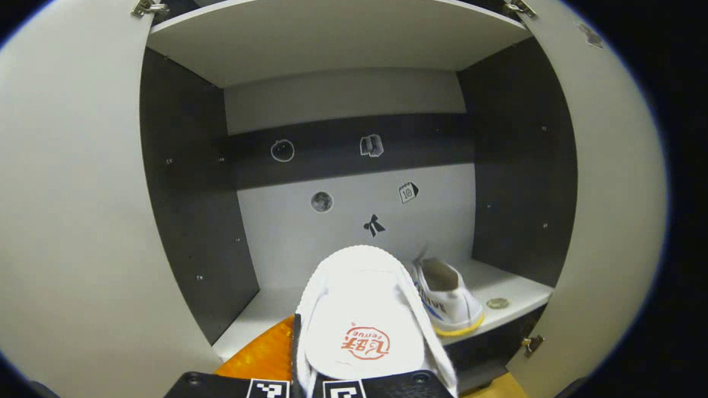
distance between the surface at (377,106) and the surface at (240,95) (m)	0.251
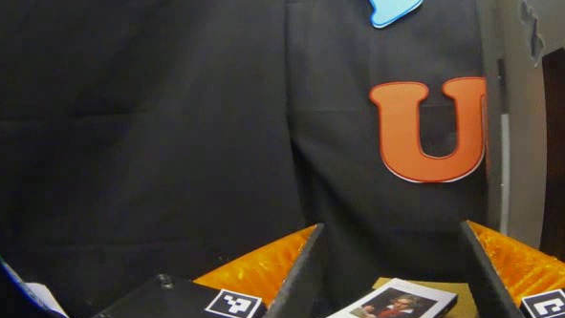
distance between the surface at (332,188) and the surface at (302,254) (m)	0.799
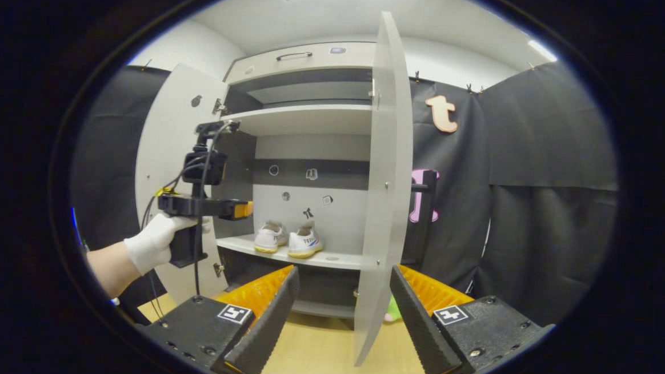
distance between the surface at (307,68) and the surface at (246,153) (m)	0.435
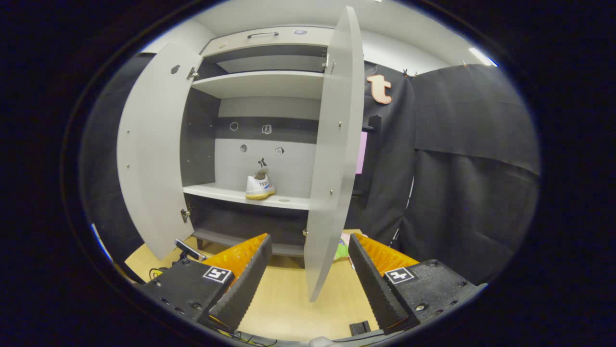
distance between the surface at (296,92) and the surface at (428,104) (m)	0.858
